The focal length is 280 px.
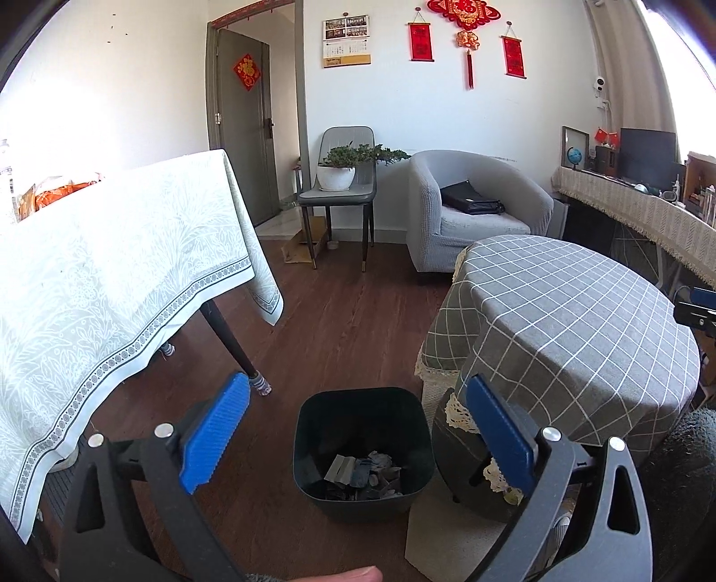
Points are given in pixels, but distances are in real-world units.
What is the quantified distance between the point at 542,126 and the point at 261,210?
257.5 centimetres

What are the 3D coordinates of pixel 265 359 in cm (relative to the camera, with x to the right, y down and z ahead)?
(-33.6, 23.2, 96.8)

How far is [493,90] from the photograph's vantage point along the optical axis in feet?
3.975

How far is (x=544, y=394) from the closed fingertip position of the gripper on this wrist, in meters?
0.223

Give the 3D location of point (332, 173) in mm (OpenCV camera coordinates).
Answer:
(-126, -673, 1397)

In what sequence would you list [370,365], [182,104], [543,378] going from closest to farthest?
[543,378] < [370,365] < [182,104]

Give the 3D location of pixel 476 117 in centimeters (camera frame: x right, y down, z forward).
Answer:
(76.4, -113.5, 134.3)

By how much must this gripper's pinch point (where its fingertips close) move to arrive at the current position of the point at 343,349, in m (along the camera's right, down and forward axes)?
(-0.046, 0.160, 0.876)

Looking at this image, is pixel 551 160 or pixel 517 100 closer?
pixel 517 100

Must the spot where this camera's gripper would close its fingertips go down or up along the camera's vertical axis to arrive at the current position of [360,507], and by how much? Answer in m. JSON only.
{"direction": "down", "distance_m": 0.292}

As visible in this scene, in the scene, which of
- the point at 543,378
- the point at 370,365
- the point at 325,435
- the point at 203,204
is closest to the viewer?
the point at 543,378

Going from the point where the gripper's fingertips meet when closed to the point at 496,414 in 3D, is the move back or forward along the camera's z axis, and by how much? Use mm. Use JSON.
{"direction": "back", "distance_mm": 50}

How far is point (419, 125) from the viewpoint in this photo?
1460 millimetres

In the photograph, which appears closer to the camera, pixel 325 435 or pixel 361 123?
pixel 325 435

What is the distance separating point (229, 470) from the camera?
1.908 ft

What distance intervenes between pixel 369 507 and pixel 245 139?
8.967 ft

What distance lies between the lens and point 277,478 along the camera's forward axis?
0.576m

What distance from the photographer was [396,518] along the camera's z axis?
1.569ft

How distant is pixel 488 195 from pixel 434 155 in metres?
0.398

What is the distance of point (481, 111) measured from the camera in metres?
1.313

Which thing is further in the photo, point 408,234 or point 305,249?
point 305,249

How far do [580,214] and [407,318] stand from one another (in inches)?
52.04

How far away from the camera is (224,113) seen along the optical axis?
1.756m

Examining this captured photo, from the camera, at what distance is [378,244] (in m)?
1.891

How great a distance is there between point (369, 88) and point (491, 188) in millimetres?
992

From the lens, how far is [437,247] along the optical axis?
1202 millimetres

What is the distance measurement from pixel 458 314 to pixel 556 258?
0.258 m
